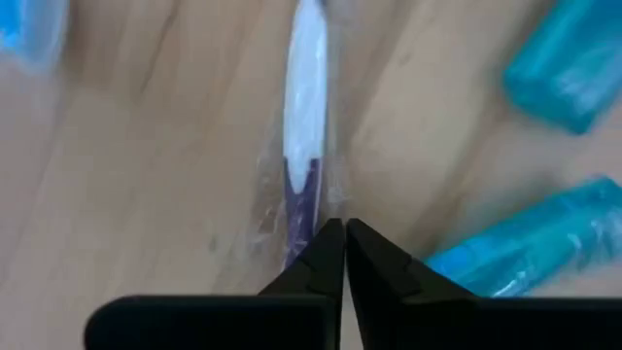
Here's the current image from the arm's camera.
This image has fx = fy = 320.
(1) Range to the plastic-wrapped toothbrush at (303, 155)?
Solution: 10.7 cm
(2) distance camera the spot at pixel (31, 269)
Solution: 11.1 cm
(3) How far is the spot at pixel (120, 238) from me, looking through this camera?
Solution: 11.1 cm
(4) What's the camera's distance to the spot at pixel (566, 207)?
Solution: 10.5 cm
